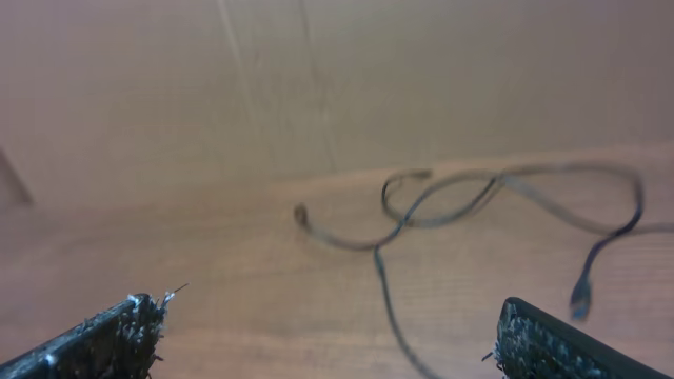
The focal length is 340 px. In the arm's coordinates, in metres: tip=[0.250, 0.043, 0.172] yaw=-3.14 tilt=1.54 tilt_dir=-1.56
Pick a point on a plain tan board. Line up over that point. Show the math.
Plain tan board: at (277, 316)
Going straight down, the gripper lands: below the picture
Error right in the picture ≈ -0.101 m
Error up in the picture ≈ 0.189 m
Picture right, in the arm's axes = (cos(yaw), sin(yaw)) = (cos(-3.14), sin(-3.14)) = (-1.000, -0.002)
Picture up, in the arm's axes = (-sin(yaw), cos(yaw)) = (0.002, -1.000)
Move = error right * picture right + error up * picture up = -0.101 * (-1.000, -0.002) + 0.189 * (0.002, -1.000) = (0.101, -0.189) m
Target = tip + move = (0.250, 0.043) + (0.101, -0.189) = (0.351, -0.146) m
Distance to move = sqrt(0.101^2 + (-0.189)^2) = 0.214 m
Lined up before moving (within 0.02 m)? 0.214 >= 0.02, so no
